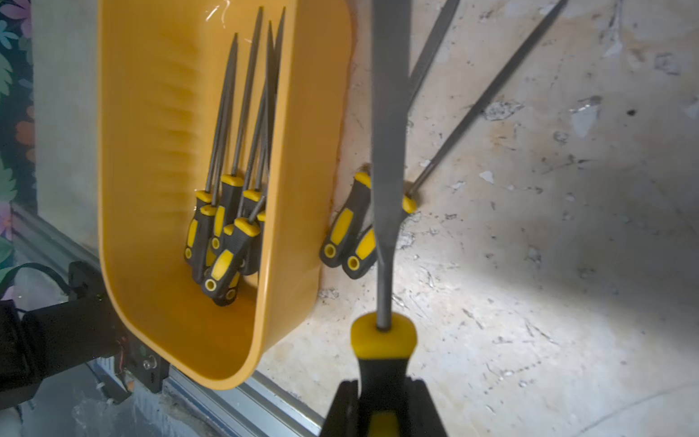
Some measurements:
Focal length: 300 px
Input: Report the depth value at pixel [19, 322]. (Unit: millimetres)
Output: 295 millimetres
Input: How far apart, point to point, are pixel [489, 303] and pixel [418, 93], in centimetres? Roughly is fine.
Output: 11 centimetres
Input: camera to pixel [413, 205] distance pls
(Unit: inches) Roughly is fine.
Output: 7 inches
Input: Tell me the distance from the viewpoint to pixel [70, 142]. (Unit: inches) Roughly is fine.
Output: 15 inches
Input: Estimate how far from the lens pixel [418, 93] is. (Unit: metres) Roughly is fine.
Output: 0.17 metres
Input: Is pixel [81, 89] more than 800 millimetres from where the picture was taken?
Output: No
